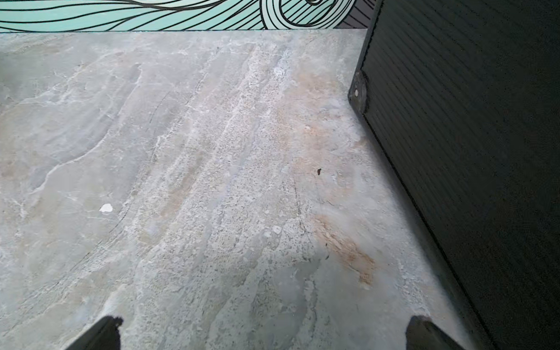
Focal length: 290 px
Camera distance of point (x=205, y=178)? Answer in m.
About 0.228m.
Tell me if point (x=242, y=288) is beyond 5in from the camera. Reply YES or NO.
YES
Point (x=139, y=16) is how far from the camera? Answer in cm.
I'd estimate 38.2cm.
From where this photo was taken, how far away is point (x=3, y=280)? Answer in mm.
It's 161mm away.
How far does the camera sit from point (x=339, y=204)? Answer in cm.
Around 23.2cm.
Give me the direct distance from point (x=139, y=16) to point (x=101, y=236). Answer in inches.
Looks like 12.7in.
